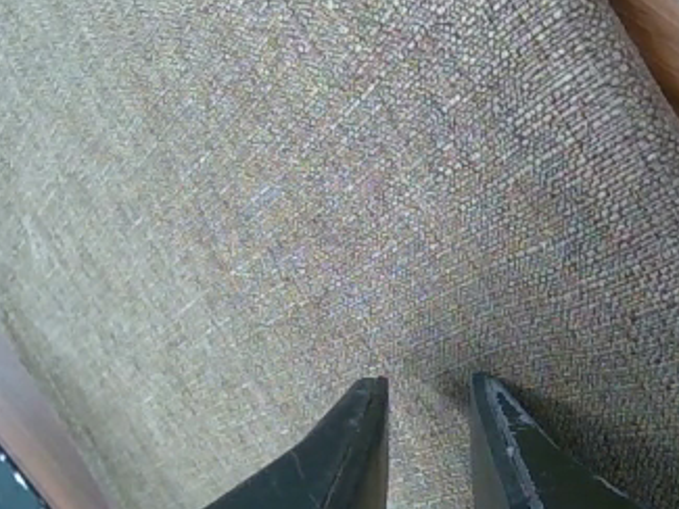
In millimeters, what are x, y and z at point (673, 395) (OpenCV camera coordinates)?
(50, 21, 117)

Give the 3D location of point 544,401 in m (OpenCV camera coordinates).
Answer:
(0.035, 0.025, 0.136)

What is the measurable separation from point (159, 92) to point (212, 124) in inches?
0.66

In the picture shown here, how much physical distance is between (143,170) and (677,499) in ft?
0.448

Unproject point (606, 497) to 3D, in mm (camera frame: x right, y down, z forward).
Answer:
(29, 27, 86)

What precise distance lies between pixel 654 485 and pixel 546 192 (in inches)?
1.98

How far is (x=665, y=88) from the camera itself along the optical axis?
10.6 centimetres

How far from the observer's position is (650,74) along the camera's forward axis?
10.7cm

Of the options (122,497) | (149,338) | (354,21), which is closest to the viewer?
(354,21)

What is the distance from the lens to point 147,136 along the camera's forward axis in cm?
19.1

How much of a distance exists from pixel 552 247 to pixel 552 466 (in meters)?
0.039

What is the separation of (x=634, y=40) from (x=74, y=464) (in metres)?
0.279

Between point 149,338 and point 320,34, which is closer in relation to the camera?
point 320,34

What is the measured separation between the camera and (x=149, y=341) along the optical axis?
8.96 inches

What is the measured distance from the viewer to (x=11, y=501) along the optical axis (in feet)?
1.291

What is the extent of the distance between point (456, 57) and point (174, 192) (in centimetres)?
8.9

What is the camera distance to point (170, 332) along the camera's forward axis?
0.217 metres

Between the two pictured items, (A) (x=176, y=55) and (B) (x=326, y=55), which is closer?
(B) (x=326, y=55)

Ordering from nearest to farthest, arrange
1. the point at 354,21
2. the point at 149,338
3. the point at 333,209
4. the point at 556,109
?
1. the point at 556,109
2. the point at 354,21
3. the point at 333,209
4. the point at 149,338

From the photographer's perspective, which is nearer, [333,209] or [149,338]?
[333,209]

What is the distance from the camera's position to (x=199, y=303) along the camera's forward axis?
202 mm

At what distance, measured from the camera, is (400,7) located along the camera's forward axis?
5.01 inches

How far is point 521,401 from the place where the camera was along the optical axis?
0.459 feet
